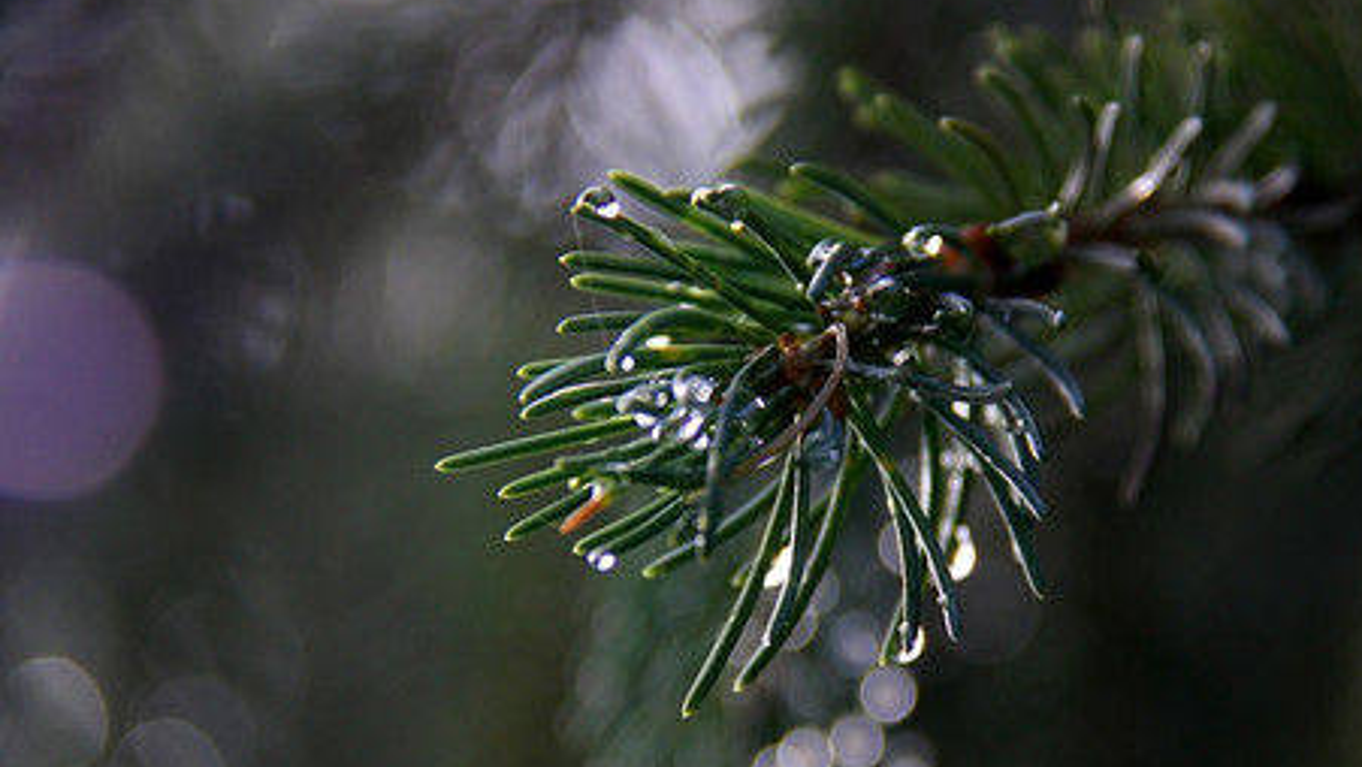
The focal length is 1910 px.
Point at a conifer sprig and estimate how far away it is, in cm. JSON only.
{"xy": [904, 330], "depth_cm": 11.7}
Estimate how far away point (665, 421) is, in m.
0.108
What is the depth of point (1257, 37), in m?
0.164
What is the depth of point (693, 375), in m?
0.113
